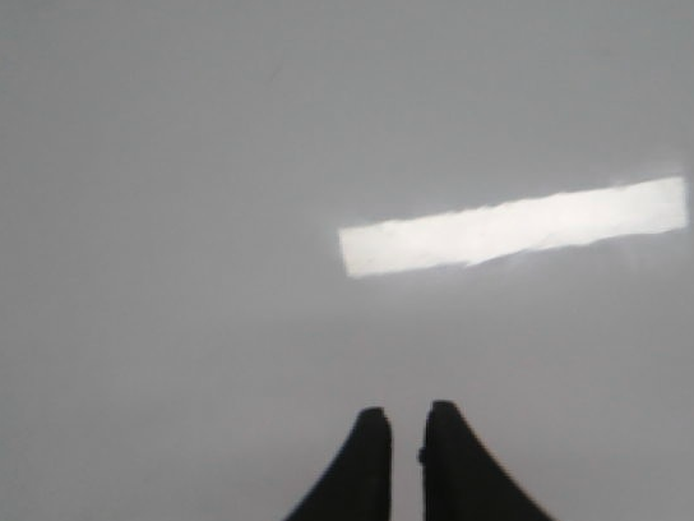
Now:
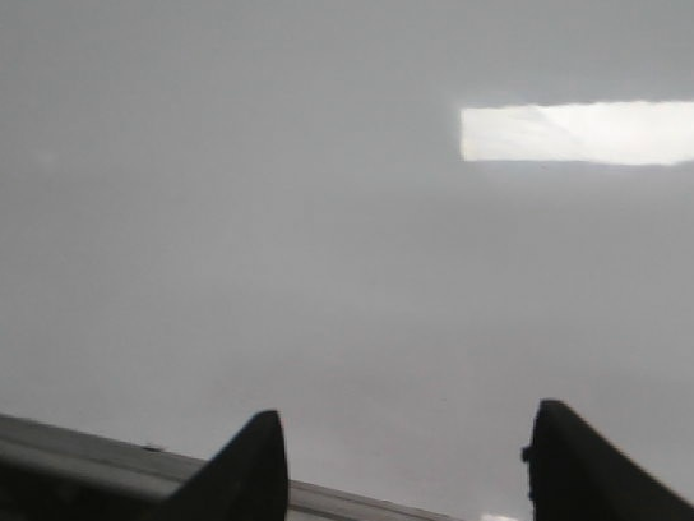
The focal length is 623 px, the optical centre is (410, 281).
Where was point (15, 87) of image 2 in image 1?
out of view
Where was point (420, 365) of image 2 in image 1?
[283, 464]
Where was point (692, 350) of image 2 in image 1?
[514, 395]
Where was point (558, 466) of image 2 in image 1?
on the gripper
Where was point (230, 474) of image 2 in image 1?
on the gripper
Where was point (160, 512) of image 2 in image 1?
on the gripper
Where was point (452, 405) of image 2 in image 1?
hidden
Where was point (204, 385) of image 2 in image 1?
out of view
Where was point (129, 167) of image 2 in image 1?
out of view
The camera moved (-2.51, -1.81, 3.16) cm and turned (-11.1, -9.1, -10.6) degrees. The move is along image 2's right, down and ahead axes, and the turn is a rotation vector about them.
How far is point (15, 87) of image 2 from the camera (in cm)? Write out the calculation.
Same point in image 1: out of view, so can't triangulate
Depth: about 34.6 cm
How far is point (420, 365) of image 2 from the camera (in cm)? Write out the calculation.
Same point in image 1: (283, 464)
Lens distortion: small
Corrected for the turn = (283, 464) rotated by (11.1, 9.1, 10.6) degrees = (367, 320)
Disparity in x = 367 - 420 = -53 px
Pixels from centre = 367 - 410 = -43 px
Depth = (focal length * move right - pixels from centre * move ahead) / disparity = (623 * (-2.51) - (-43) * 3.16) / (-53) = (-1563.73 - (-135.88)) / (-53) = -1427.85 / (-53) = 26.9 cm
